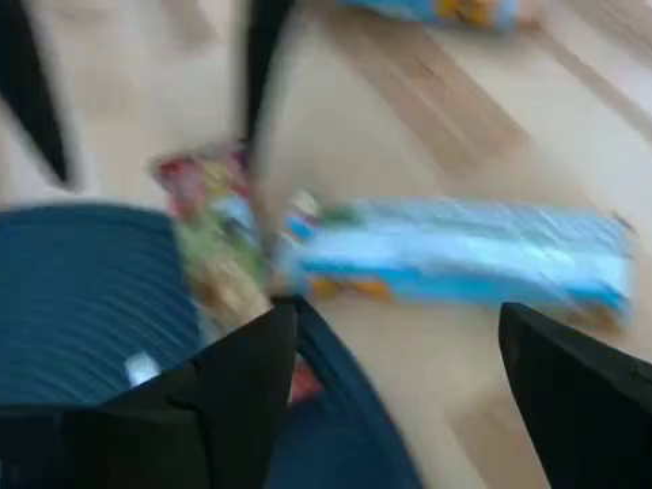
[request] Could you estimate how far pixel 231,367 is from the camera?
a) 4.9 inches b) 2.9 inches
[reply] b
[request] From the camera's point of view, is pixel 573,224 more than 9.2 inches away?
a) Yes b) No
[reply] b
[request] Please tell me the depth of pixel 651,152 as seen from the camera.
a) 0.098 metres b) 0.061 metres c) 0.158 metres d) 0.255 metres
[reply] c
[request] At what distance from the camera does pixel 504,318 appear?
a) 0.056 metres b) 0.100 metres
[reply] b
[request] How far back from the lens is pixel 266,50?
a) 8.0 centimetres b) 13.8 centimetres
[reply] b
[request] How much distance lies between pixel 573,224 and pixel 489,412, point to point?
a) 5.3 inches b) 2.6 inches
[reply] b
